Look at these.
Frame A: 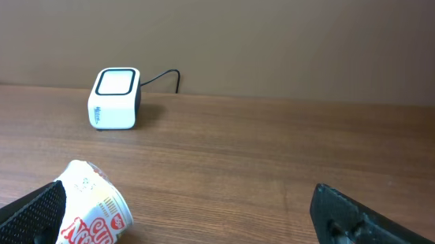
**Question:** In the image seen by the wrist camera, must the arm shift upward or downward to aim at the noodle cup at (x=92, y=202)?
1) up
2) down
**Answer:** 2

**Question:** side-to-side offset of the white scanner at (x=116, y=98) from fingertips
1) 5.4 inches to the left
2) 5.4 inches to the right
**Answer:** 1

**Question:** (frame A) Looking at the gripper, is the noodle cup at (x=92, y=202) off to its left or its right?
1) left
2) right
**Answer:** 1

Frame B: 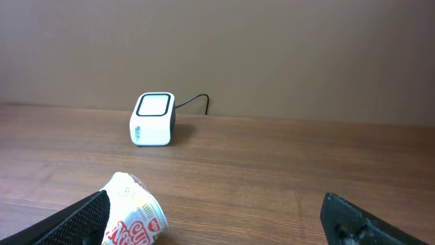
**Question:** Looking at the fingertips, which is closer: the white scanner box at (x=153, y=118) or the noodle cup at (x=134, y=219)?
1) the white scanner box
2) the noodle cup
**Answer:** 2

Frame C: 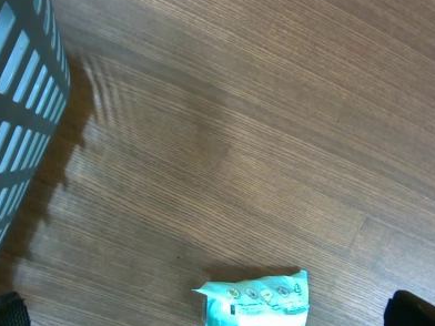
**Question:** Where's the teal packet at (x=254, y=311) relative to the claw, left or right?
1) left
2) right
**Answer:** 2

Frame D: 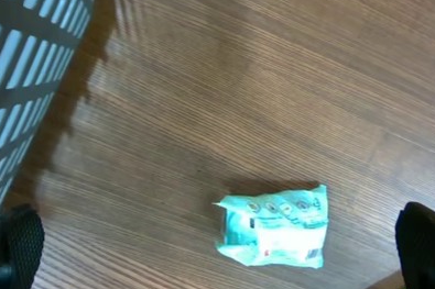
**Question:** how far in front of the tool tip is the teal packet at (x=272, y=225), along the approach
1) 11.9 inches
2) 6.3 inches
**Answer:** 2

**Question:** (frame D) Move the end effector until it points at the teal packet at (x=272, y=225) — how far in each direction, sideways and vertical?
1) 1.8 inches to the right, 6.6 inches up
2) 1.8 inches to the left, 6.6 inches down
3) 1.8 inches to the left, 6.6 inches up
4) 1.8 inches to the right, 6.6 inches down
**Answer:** 4

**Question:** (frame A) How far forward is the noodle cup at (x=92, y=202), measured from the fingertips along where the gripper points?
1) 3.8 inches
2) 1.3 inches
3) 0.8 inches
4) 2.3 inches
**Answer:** 1

